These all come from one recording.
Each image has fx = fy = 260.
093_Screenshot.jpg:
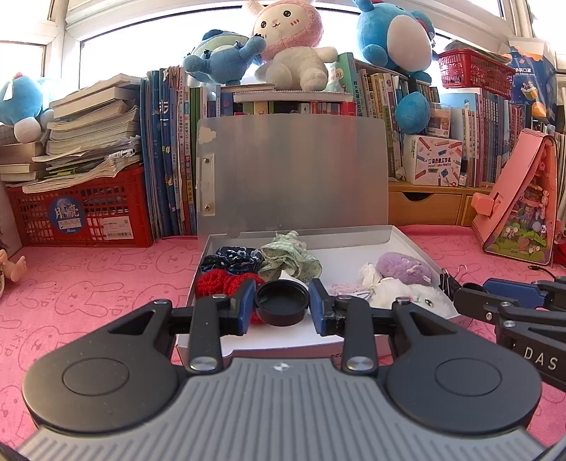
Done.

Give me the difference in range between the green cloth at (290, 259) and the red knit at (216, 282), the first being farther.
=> 0.043 metres.
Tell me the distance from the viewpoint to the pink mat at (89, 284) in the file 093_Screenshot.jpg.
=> 0.301 metres.
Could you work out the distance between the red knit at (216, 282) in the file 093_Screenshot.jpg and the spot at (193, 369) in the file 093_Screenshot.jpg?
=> 0.217 metres.
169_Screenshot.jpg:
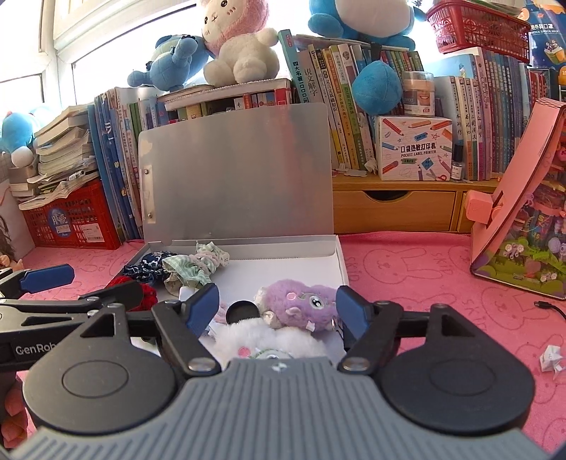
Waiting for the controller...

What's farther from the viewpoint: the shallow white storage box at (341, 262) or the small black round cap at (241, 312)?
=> The shallow white storage box.
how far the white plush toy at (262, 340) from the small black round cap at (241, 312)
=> 0.056 metres.
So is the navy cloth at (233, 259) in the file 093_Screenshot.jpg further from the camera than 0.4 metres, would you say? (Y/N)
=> N.
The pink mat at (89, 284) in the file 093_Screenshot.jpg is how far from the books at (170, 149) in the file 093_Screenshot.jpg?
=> 0.245 metres.
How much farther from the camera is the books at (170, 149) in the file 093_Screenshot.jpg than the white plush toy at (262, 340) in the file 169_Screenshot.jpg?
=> 0.196 metres.
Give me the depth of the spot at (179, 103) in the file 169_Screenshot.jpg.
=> 0.368 metres.
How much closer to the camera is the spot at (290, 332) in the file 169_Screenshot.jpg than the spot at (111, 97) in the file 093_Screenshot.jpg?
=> 0.101 metres.
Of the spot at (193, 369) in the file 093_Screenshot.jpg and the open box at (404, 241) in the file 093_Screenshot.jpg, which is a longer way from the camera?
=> The open box at (404, 241) in the file 093_Screenshot.jpg.
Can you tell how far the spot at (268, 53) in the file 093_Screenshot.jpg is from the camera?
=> 0.456 metres.
